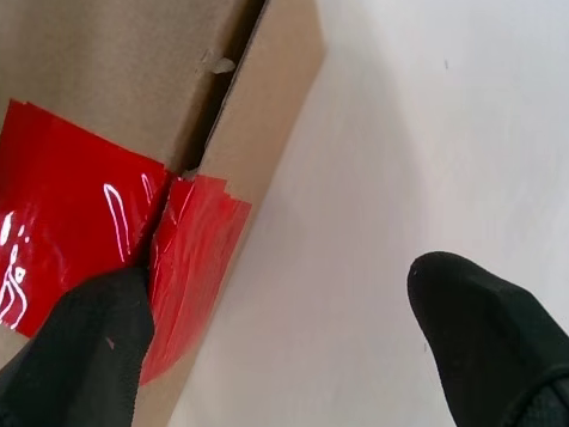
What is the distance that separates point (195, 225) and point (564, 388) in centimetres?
7.5

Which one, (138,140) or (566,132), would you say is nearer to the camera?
(138,140)

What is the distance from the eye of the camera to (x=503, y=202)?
145mm

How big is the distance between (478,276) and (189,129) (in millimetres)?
61

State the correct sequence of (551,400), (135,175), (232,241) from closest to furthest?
(551,400), (135,175), (232,241)

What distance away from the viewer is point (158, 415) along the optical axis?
151mm

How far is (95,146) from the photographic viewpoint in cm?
9.7

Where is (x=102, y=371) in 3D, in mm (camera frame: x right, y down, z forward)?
(-26, 23, 66)

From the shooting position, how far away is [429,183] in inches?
5.88

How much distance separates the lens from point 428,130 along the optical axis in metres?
0.15

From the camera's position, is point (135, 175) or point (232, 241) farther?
point (232, 241)

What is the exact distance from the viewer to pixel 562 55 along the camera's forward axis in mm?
146

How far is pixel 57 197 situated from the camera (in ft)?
0.32

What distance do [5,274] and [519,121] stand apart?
146 mm

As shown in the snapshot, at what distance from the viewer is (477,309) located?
77 millimetres

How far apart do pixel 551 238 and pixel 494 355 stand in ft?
0.28

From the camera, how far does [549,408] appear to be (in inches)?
2.41

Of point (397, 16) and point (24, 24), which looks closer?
point (24, 24)

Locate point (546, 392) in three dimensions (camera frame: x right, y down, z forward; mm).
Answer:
(34, 24, 62)

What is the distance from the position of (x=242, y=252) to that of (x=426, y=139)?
2.77 inches

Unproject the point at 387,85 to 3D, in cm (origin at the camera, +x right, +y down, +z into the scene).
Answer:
(3.3, -4.1, 15.6)

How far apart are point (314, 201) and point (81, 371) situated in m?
0.11

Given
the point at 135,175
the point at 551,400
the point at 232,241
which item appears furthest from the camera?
the point at 232,241
